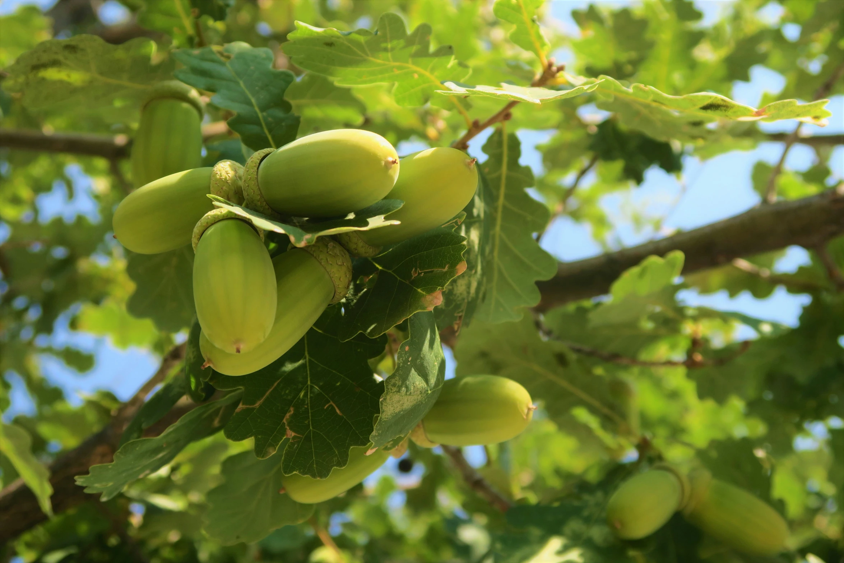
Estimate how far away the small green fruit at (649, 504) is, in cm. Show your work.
Endpoints: (612, 527), (679, 477)
Actual size ≈ 2.2 cm
Size in the image = √((679 − 612)² + (527 − 477)²) = 84 px
Focal length ≈ 1160 px
Distance from the camera = focal length × actual size / size in the image = 1160 × 2.2 / 84 = 30.4 cm
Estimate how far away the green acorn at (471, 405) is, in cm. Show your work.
Endpoints: (425, 415), (534, 408)
Actual size ≈ 2.4 cm
Size in the image = √((534 − 425)² + (415 − 408)²) = 109 px
Distance from the camera = focal length × actual size / size in the image = 1160 × 2.4 / 109 = 25.5 cm
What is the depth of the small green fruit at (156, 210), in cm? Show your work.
Endpoints: (113, 232), (211, 200)
Actual size ≈ 2.0 cm
Size in the image = √((211 − 113)² + (232 − 200)²) = 103 px
Distance from the camera = focal length × actual size / size in the image = 1160 × 2.0 / 103 = 22.5 cm
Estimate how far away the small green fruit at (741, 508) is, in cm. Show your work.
Endpoints: (688, 495), (786, 542)
Actual size ≈ 3.1 cm
Size in the image = √((786 − 688)² + (542 − 495)²) = 109 px
Distance from the camera = focal length × actual size / size in the image = 1160 × 3.1 / 109 = 33.0 cm
